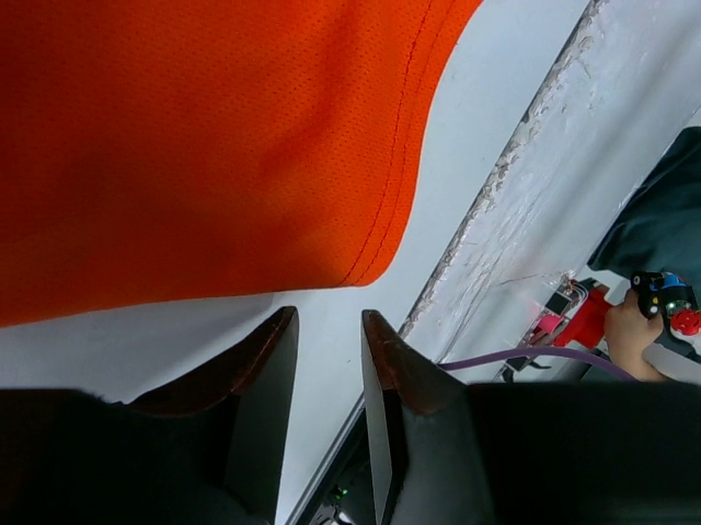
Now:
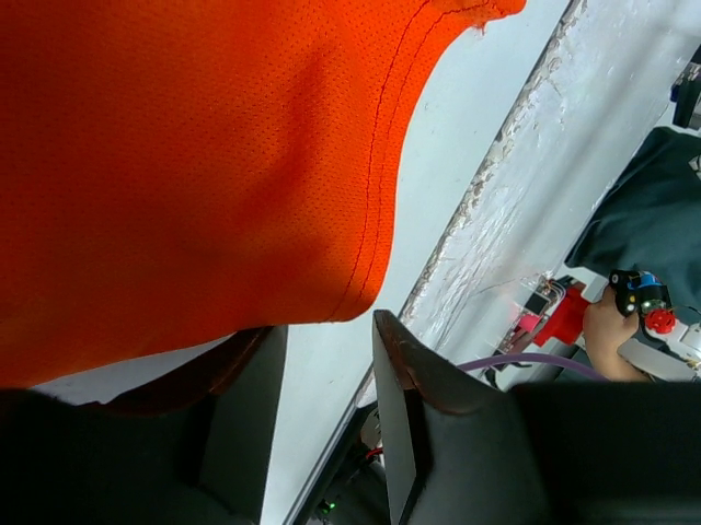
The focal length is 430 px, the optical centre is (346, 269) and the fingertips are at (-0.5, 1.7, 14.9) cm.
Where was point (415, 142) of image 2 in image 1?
[442, 113]
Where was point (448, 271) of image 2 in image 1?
[469, 257]
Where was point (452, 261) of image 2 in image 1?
[474, 246]
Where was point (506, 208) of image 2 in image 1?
[531, 195]
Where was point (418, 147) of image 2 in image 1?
[445, 119]
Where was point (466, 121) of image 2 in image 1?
[492, 97]
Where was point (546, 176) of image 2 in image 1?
[572, 166]
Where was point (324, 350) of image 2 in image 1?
[343, 323]
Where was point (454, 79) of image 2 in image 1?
[482, 48]
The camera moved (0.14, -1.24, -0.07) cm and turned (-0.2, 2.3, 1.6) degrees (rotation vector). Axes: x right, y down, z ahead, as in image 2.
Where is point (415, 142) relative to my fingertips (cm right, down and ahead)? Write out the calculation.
Same point in image 1: (442, 113)
Lens distortion: small
With the camera's turn undone = (442, 113) rotated by (0.2, -2.3, -1.6) degrees = (420, 110)
Disparity in y = 110 - 142 = -32 px
Pixels from centre = 110 - 269 = -159 px
Depth = (focal length × move down - pixels from centre × move ahead) / disparity = (430 × (-1.24) - (-159) × (-0.07)) / (-32) = (-533.2 - 11.13) / (-32) = -544.33 / (-32) = 17.0 cm
Right of the camera = (x - centre x) × depth / focal length = (415 - 346) × 17.0 / 430 = 2.7 cm
Down from the camera = (y - centre y) × depth / focal length = (142 - 269) × 17.0 / 430 = -5.0 cm
Offset = (right, down, depth) - fingertips = (2.7, -5.0, 17.0) - (-0.5, 1.7, 14.9) = (3.2, -6.7, 2.1) cm
Between the fingers? no
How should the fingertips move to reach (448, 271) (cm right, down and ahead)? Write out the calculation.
Same point in image 1: (469, 257)
Lens distortion: small
With the camera's turn undone = (469, 257) rotated by (0.2, -2.3, -1.6) degrees = (450, 252)
Disparity in y = 252 - 271 = -19 px
Pixels from centre = 252 - 269 = -17 px
Depth = (focal length × move down - pixels from centre × move ahead) / disparity = (430 × (-1.24) - (-17) × (-0.07)) / (-19) = (-533.2 - 1.19) / (-19) = -534.39 / (-19) = 28.1 cm
Right of the camera = (x - centre x) × depth / focal length = (448 - 346) × 28.1 / 430 = 6.7 cm
Down from the camera = (y - centre y) × depth / focal length = (271 - 269) × 28.1 / 430 = 0.1 cm
Offset = (right, down, depth) - fingertips = (6.7, 0.1, 28.1) - (-0.5, 1.7, 14.9) = (7.2, -1.6, 13.2) cm
Between the fingers? no
